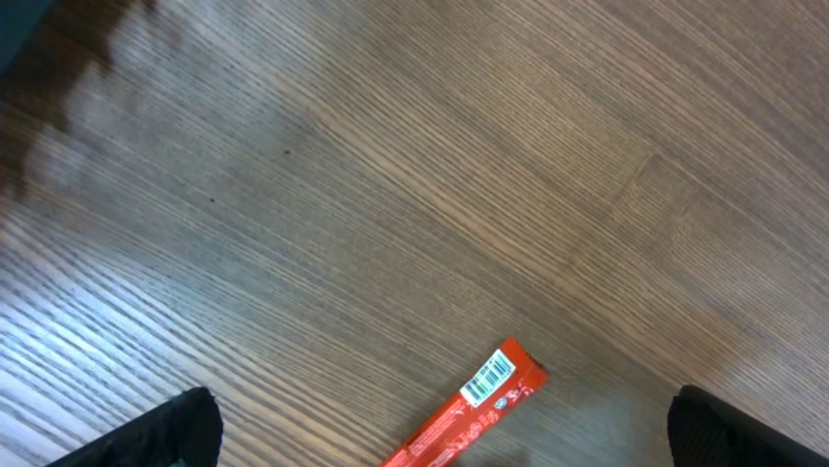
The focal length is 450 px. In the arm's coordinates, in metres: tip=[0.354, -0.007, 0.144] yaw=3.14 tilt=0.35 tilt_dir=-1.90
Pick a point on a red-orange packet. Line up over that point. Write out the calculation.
Red-orange packet: at (512, 375)
Spot straight below the gripper: (414, 277)
Offset right in the picture ~ 0.055 m
Offset up in the picture ~ -0.056 m
Picture right, in the arm's axes = (cos(yaw), sin(yaw)) = (cos(3.14), sin(3.14)) = (-1.000, 0.002)
Picture up, in the arm's axes = (-sin(yaw), cos(yaw)) = (-0.002, -1.000)
Move = offset right * picture right + offset up * picture up = 0.055 * (-1.000, 0.002) + (-0.056) * (-0.002, -1.000) = (-0.055, 0.056) m
New position = tip + move = (0.354, -0.007) + (-0.055, 0.056) = (0.299, 0.049) m
Distance to move = sqrt((-0.055)**2 + 0.056**2) = 0.078 m
Lined up to begin with (within 0.02 m)? 0.078 >= 0.02, so no
